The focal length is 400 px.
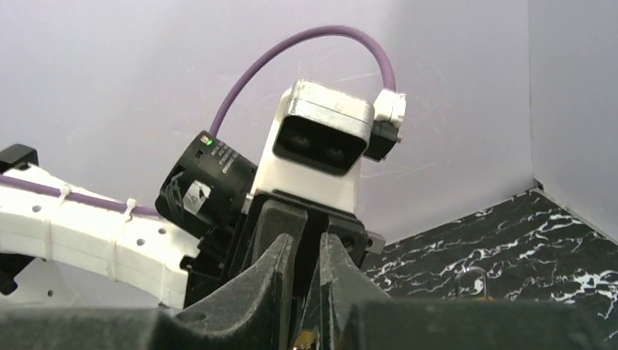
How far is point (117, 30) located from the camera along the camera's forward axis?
60.3 cm

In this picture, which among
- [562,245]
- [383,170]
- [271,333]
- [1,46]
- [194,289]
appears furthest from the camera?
[383,170]

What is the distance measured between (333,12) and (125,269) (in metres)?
0.496

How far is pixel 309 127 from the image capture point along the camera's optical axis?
0.613 ft

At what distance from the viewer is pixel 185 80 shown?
0.645 meters

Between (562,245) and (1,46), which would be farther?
(562,245)

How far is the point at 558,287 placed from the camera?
57.7 centimetres

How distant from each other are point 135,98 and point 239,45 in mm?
184

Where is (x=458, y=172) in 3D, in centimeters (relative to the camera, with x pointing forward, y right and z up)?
(80.2, 30.6, 0.5)

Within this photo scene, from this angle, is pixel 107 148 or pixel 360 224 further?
pixel 107 148

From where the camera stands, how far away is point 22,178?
13.48 inches

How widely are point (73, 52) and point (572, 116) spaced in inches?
31.71

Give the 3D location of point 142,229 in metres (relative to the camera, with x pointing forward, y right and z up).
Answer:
(0.326, -0.134, -0.044)

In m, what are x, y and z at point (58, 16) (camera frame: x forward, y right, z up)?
(0.584, -0.353, 0.223)

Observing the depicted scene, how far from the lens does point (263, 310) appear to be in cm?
7.9

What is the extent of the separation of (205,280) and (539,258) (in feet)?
1.880

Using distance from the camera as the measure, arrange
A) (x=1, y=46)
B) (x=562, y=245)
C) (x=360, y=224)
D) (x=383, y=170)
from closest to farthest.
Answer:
(x=360, y=224) < (x=1, y=46) < (x=562, y=245) < (x=383, y=170)

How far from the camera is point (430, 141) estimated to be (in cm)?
76.2

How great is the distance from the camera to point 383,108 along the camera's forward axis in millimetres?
202

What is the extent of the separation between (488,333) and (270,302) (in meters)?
0.062

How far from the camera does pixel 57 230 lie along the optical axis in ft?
1.047

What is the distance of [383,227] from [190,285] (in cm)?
57.7

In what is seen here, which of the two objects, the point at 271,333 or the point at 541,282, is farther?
the point at 541,282
